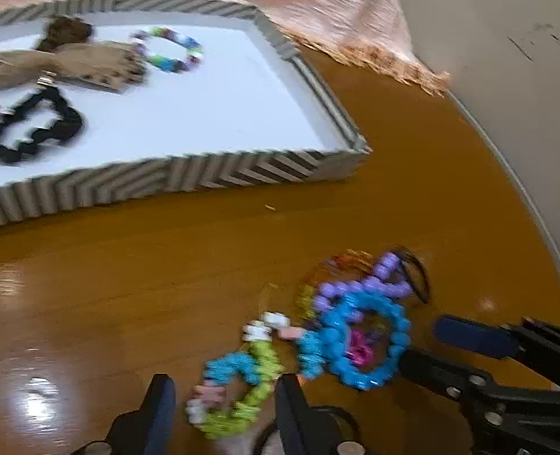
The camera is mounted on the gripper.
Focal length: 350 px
The point at [342, 416] or the point at [29, 437], farther from camera?
=> Probably the point at [342, 416].
At what distance from the camera does the point at [382, 189] appear?
=> 29.3 centimeters from the camera.
What is the direct line distance between the point at [217, 305] and the point at [382, 189]?
=> That's roughly 18.1 centimeters.
Where along the depth axis is the point at [22, 144], counting from the camera?
=> Roughly 16.7 centimeters.
